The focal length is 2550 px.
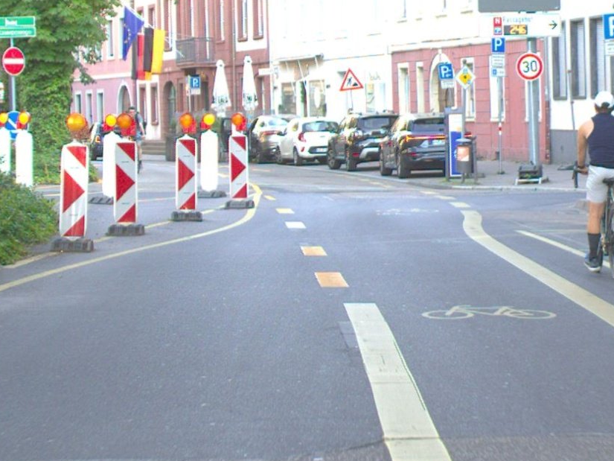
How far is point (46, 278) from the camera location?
75.2ft

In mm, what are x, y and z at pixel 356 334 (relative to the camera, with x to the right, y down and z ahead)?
(331, 689, 17109)

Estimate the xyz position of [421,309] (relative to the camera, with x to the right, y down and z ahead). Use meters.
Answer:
(0.87, 0.59, 19.30)

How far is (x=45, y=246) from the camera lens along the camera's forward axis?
2728cm

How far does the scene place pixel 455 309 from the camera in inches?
760

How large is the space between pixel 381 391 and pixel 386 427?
1538mm

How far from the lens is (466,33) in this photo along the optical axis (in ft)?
258

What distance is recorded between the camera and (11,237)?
83.4 feet

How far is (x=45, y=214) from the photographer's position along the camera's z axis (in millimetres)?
28939

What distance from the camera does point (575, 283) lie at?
2235cm

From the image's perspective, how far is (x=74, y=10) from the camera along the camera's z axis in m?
56.2

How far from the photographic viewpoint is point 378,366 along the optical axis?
14.9 m

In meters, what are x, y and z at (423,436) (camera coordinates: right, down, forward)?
(0.54, 0.94, 11.76)
